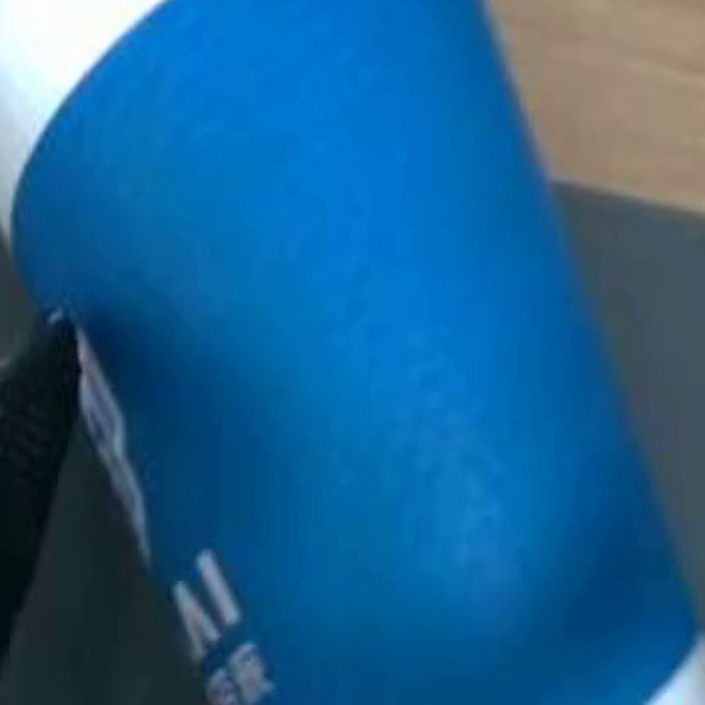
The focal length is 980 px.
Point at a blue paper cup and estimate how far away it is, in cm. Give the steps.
Location: (225, 99)
Opposite edges: (90, 427), (576, 276)
Apparent span = sqrt((576 - 90)^2 + (427 - 276)^2) = 509 px
Physical span: about 6.6 cm
Depth = focal length * physical span / apparent span = 980 * 6.6 / 509 = 12.7 cm
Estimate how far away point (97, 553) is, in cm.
17.5
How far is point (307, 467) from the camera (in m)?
0.113
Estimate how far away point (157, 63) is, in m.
0.118
